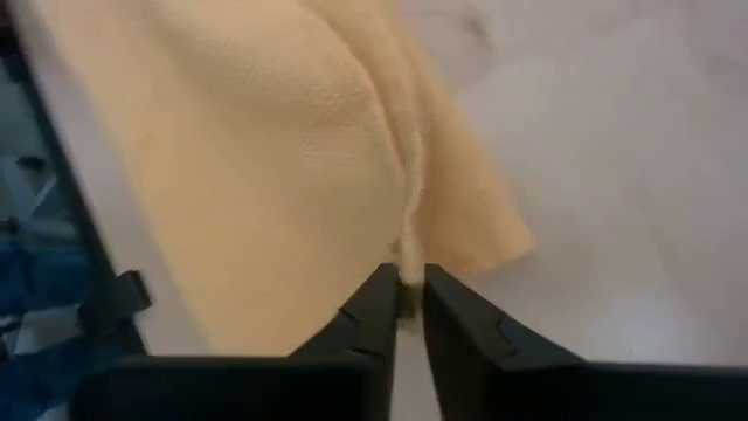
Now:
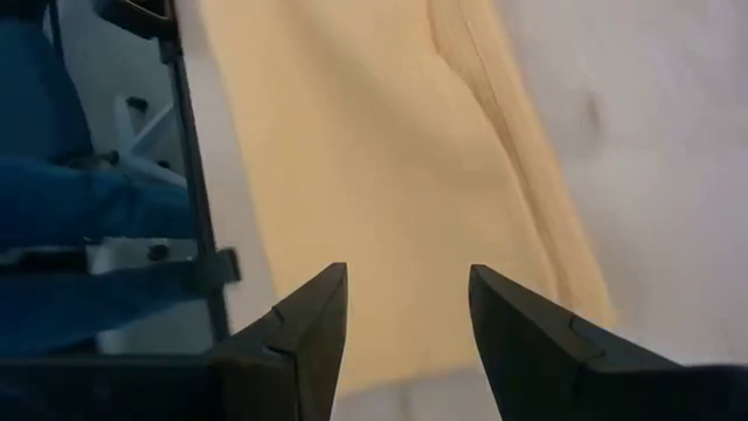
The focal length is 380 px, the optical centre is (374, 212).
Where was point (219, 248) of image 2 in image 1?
[118, 273]
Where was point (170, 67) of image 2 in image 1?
[21, 89]
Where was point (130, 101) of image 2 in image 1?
[22, 161]
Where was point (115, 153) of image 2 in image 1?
[12, 220]
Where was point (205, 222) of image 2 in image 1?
[98, 251]
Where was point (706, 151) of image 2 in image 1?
[589, 46]
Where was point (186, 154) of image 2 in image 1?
[60, 179]
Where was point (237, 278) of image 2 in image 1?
[147, 304]
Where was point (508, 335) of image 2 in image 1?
on the gripper
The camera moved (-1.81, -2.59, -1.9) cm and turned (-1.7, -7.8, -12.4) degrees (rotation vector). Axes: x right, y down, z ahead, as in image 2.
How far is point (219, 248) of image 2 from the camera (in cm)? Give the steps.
Same point in image 1: (118, 273)
Lens distortion: small
Without the rotation = (118, 273) rotated by (1.7, 7.8, 12.4) degrees = (182, 211)
Shift in x = 182 − 219 = -37 px
Pixels from centre = 182 − 374 = -192 px
Depth = (focal length × move right − pixels from centre × move ahead) ÷ shift = (380 × (-1.81) − (-192) × (-1.9)) ÷ (-37) = (-687.8 − 364.8) ÷ (-37) = -1052.6 ÷ (-37) = 28.4 cm
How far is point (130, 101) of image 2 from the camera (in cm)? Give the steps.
Same point in image 1: (22, 161)
Lens distortion: small
Without the rotation = (22, 161) rotated by (1.7, 7.8, 12.4) degrees = (123, 93)
Shift in y = 93 − 101 = -8 px, too small to triangulate
Estimated depth ≈ 153.6 cm
